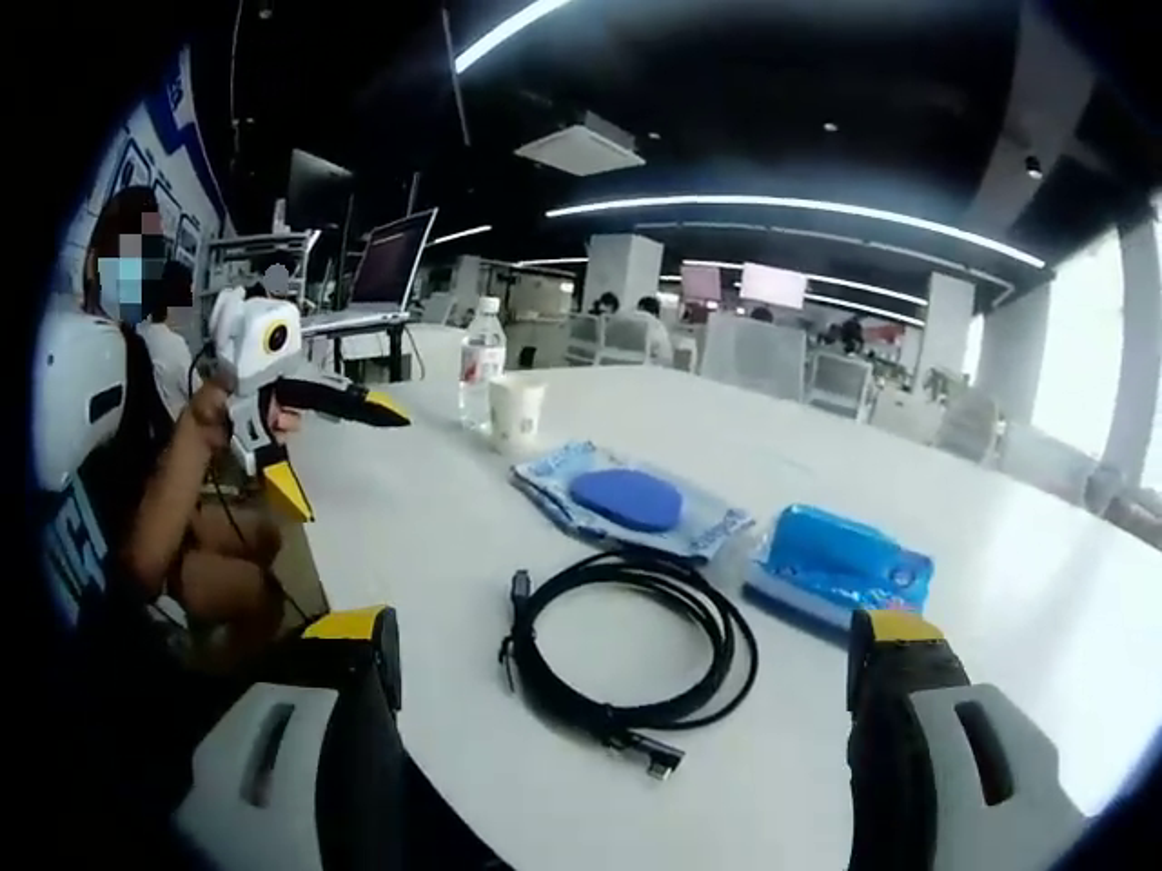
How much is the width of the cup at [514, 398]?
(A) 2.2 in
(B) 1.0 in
(A) 2.2 in
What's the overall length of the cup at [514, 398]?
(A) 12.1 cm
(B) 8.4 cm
(B) 8.4 cm
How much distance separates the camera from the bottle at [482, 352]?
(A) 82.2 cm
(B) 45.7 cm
(B) 45.7 cm
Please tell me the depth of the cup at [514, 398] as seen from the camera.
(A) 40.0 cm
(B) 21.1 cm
(A) 40.0 cm
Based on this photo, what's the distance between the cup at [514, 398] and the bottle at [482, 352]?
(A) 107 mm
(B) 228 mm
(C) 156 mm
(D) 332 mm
(A) 107 mm
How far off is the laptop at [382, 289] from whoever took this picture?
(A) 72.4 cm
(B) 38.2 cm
(A) 72.4 cm
